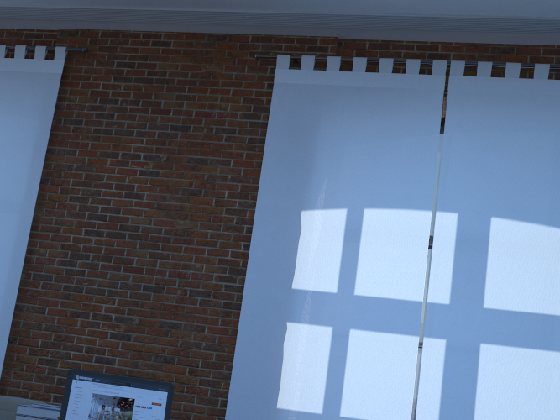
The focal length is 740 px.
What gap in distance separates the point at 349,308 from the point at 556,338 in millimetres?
1424

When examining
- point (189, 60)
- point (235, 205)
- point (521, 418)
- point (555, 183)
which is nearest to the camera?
point (521, 418)

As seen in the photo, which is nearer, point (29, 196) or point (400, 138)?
point (400, 138)

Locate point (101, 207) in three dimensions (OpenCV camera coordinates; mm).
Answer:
(-1434, -20, 6003)

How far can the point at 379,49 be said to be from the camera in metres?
5.97

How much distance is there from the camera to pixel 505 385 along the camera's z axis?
4.96 m

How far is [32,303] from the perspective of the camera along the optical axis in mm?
5874

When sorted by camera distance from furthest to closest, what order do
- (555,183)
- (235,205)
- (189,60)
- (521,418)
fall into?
1. (189,60)
2. (235,205)
3. (555,183)
4. (521,418)

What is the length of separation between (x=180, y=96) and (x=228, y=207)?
105cm

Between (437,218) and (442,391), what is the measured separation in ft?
4.06

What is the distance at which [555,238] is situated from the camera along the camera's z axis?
5.18 m

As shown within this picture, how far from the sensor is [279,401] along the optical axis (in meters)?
5.21

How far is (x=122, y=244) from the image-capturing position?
19.3ft

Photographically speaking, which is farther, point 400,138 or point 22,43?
point 22,43

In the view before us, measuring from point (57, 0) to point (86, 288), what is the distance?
231 centimetres

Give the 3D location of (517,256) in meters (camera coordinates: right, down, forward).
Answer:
(1.67, 0.33, 5.19)

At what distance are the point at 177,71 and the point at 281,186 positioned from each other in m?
1.38

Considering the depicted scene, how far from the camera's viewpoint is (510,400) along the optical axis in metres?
4.92

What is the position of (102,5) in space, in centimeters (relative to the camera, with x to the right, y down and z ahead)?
(-140, -161, 608)

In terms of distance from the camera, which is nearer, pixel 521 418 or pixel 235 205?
pixel 521 418

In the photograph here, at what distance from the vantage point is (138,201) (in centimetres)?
596

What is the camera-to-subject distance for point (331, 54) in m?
6.00

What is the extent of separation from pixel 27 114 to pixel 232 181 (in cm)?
187
